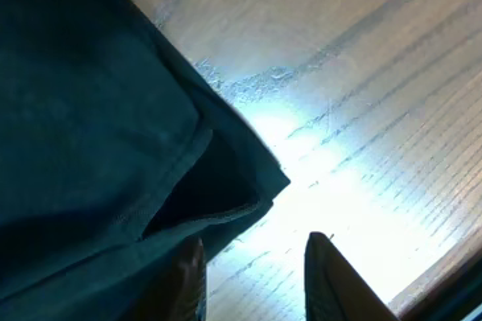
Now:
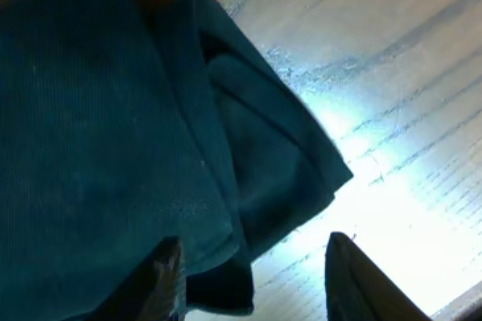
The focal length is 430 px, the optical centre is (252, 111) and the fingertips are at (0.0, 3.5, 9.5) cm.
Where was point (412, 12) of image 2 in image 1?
[335, 22]
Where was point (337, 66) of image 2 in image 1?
[266, 76]
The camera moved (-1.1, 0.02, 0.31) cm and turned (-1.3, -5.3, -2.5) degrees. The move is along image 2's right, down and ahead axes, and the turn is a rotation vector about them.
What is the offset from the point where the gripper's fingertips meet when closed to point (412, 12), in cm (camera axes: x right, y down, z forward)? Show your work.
Same point in image 1: (335, 22)
Lens distortion: small
Corrected for the turn = (335, 22) rotated by (1.3, 5.3, 2.5) degrees = (382, 14)
Parallax in x = 382 - 412 = -30 px
Pixels from centre = 382 - 252 = 130 px
Depth = (focal length · move right - pixels from centre · move ahead) / parallax = (430 · (-1.1) - 130 · 0.31) / (-30) = (-473 - 40.3) / (-30) = -513.3 / (-30) = 17.1 cm
Right of the camera = (x - centre x) · depth / focal length = (412 - 252) · 17.1 / 430 = 6.4 cm
Down from the camera = (y - centre y) · depth / focal length = (12 - 111) · 17.1 / 430 = -3.9 cm
Offset = (right, down, depth) - fingertips = (6.4, -3.9, 17.1) - (0.0, 3.5, 9.5) = (6.4, -7.4, 7.6) cm
Would the fingertips close on that exact spot? no
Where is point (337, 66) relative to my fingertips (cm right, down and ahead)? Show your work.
Same point in image 1: (266, 76)
Lens distortion: small
Corrected for the turn = (266, 76) rotated by (1.3, 5.3, 2.5) degrees = (308, 67)
Parallax in x = 308 - 337 = -29 px
Pixels from centre = 308 - 252 = 56 px
Depth = (focal length · move right - pixels from centre · move ahead) / parallax = (430 · (-1.1) - 56 · 0.31) / (-29) = (-473 - 17.36) / (-29) = -490.36 / (-29) = 16.9 cm
Right of the camera = (x - centre x) · depth / focal length = (337 - 252) · 16.9 / 430 = 3.3 cm
Down from the camera = (y - centre y) · depth / focal length = (66 - 111) · 16.9 / 430 = -1.8 cm
Offset = (right, down, depth) - fingertips = (3.3, -1.8, 16.9) - (0.0, 3.5, 9.5) = (3.3, -5.3, 7.4) cm
Would the fingertips close on that exact spot? no
